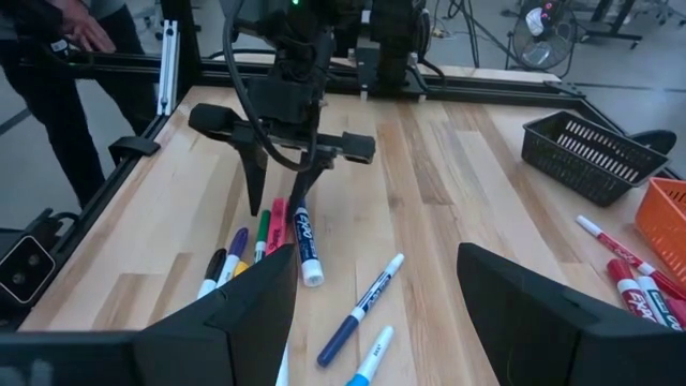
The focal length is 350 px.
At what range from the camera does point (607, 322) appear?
5.9 cm

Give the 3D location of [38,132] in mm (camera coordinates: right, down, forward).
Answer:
(-1686, -341, 1895)

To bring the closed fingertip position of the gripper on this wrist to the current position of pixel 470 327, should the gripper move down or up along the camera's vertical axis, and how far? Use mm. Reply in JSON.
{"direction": "down", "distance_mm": 100}

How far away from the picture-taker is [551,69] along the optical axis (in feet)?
10.056

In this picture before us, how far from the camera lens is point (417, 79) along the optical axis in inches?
25.66

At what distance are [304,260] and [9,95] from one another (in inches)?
111.98

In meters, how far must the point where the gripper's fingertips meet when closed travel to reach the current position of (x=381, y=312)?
0.223

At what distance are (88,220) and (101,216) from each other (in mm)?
12

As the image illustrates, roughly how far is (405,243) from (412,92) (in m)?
0.347

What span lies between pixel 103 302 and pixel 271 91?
232 millimetres

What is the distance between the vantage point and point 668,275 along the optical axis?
0.371 metres

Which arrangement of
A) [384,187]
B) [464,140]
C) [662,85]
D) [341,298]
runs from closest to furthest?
[341,298] < [384,187] < [464,140] < [662,85]

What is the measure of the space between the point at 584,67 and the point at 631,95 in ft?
1.663

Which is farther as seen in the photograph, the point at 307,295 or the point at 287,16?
the point at 307,295

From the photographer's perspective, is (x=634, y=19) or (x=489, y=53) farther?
(x=634, y=19)

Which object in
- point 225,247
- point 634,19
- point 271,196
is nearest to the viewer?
point 225,247

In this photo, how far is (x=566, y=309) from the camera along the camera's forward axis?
64mm

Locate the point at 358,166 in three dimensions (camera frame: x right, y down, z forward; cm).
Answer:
(1.9, -3.8, 47.6)

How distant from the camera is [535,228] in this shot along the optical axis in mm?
411

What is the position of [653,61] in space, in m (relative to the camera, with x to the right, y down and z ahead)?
(3.139, -1.348, 3.503)

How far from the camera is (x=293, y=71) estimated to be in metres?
0.320

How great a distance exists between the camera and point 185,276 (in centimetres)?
32.4

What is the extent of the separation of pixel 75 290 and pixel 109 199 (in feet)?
0.394

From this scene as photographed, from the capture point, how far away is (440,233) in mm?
393

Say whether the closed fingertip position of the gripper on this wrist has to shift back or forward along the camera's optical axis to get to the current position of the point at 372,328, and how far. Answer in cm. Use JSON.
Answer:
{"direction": "forward", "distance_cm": 19.1}

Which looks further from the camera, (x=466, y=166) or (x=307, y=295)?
(x=466, y=166)

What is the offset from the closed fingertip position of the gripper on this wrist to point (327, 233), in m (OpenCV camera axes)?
(-0.029, 0.024, 0.270)
